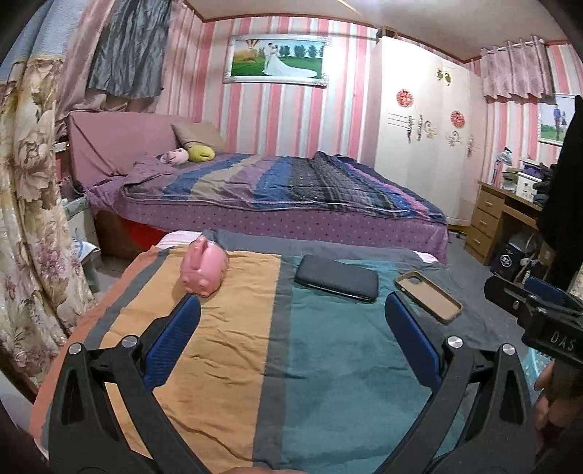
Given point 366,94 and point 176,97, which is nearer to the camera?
point 176,97

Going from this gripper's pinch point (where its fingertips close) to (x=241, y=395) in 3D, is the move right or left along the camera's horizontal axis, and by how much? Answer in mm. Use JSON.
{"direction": "left", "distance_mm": 53}

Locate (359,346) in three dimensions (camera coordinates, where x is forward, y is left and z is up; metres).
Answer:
(0.272, -0.095, -0.158)

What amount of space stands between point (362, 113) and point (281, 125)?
105.5 cm

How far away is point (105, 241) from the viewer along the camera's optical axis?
1069mm

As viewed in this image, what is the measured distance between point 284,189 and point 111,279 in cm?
111.9

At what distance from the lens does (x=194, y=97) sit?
2.449 m

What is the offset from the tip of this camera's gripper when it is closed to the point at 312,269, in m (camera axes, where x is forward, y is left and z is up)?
(0.276, -0.040, -0.033)

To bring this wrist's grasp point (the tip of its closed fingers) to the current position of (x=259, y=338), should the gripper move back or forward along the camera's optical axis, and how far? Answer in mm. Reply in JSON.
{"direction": "forward", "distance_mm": 146}

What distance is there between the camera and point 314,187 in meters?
1.058

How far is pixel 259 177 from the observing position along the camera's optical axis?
1156mm

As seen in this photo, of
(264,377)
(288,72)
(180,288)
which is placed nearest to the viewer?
(264,377)

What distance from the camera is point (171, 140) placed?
2.029 m

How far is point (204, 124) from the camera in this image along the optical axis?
2481 millimetres

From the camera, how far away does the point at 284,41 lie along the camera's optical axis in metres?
2.121

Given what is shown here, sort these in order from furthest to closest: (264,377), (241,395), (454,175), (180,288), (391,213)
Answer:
1. (454,175)
2. (391,213)
3. (180,288)
4. (264,377)
5. (241,395)

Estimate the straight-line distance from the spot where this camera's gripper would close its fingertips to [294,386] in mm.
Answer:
163

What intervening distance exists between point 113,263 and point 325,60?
304.6 cm

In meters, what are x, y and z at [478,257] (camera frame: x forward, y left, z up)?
(1.616, -1.832, -0.251)

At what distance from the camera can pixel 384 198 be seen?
1025 millimetres

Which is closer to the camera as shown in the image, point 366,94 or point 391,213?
point 391,213

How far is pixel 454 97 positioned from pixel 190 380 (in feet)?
10.146

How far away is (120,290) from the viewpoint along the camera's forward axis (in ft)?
0.987

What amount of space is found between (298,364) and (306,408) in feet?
0.206

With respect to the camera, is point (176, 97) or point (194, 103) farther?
point (194, 103)

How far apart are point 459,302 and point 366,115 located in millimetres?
2751

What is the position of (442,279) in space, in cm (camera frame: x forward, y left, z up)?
(41.0, -33.7, -10.5)
